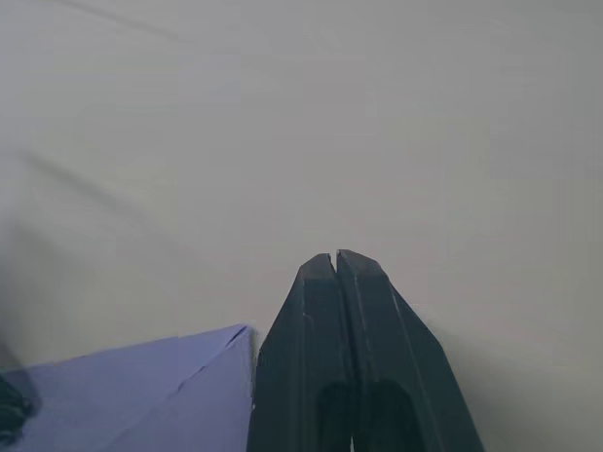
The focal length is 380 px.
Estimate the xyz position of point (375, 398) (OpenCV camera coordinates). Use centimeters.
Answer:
(1.2, 2.7, 5.9)

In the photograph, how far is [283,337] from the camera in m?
0.066

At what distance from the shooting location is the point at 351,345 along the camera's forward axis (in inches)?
2.59

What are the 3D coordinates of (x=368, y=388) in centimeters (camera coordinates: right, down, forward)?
(1.0, 2.5, 5.9)

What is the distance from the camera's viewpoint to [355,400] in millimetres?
61

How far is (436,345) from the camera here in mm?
66

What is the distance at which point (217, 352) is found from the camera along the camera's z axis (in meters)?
0.107

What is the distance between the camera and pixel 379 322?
6.7 cm

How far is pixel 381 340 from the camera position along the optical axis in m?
0.064

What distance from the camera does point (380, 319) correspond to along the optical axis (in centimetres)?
6.7

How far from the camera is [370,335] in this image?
64 millimetres
